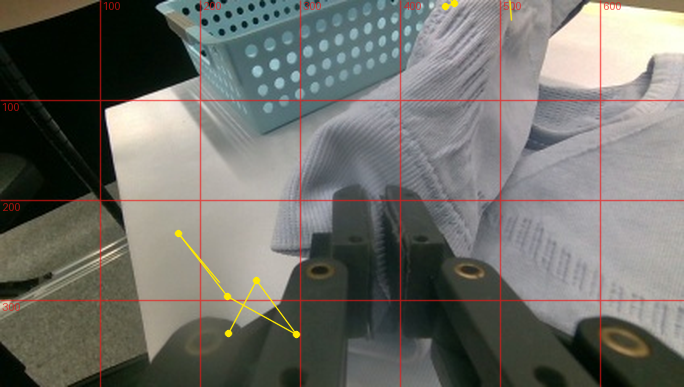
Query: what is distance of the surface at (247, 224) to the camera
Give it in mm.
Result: 224
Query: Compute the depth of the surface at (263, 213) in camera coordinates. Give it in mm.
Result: 230
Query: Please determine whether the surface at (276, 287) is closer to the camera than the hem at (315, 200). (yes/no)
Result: no
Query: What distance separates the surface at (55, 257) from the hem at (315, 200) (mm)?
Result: 1610
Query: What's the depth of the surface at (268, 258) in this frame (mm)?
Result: 202
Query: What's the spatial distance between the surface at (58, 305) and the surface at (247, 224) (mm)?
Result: 1299
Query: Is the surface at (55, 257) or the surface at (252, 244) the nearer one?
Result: surface at (252, 244)
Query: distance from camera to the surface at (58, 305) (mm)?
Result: 1133
